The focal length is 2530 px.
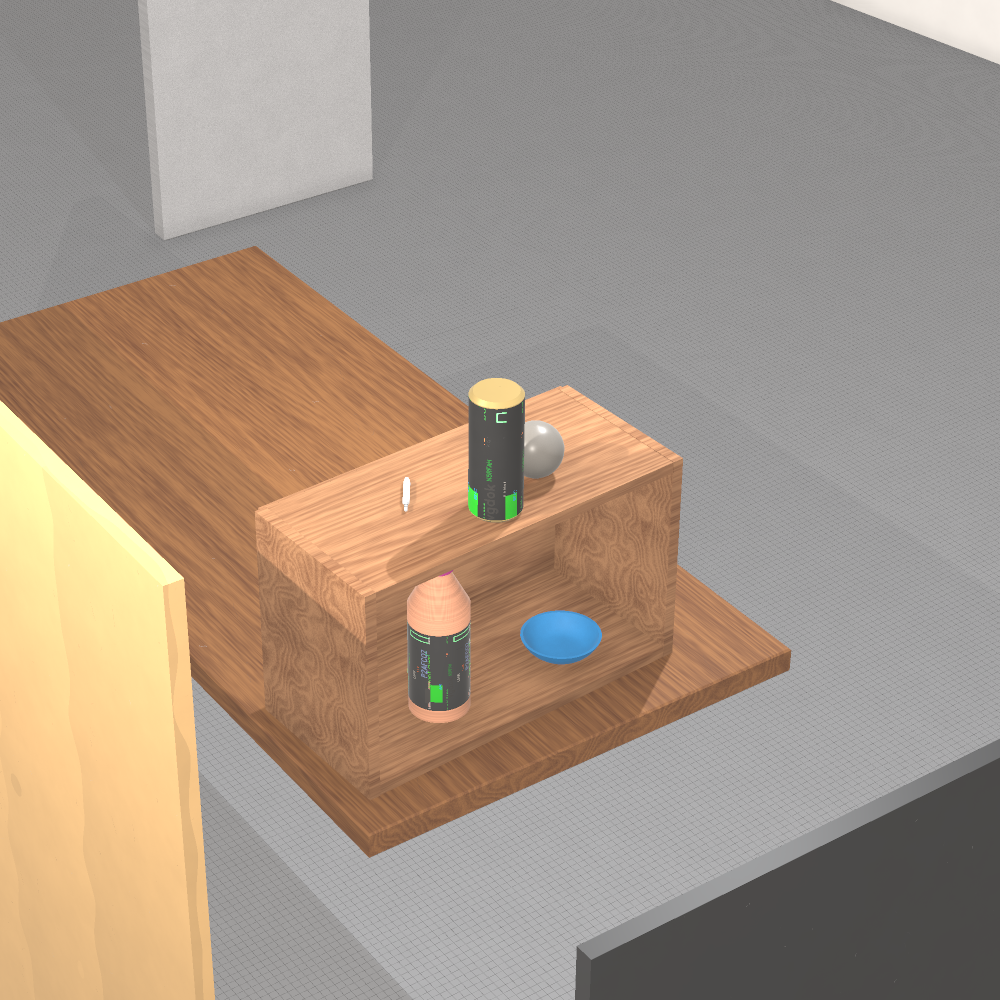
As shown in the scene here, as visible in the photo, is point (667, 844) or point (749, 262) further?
point (749, 262)

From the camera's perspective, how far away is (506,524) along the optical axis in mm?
2415

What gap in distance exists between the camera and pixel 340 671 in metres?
2.400

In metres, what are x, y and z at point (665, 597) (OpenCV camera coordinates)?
(0.170, 0.100, 2.600)

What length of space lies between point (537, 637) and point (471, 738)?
0.569 feet

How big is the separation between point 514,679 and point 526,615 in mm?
113

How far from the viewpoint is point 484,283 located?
5.029 metres

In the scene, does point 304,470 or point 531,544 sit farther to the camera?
point 304,470

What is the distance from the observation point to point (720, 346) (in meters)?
4.825

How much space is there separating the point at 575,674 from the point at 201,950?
0.502 metres

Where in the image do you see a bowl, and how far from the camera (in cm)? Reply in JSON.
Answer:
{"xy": [560, 636], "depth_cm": 264.2}

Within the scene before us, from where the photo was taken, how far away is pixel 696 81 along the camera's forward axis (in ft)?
19.230

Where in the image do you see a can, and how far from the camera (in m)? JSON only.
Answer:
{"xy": [496, 449], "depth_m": 2.367}

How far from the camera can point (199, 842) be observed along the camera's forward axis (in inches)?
88.85

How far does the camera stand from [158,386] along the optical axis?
3.096 m

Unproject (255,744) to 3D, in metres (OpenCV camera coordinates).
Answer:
(-0.368, 0.368, 3.803)

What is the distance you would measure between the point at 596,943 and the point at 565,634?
0.593m

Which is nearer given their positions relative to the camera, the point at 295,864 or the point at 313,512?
the point at 313,512

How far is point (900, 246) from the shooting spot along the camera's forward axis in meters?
5.177
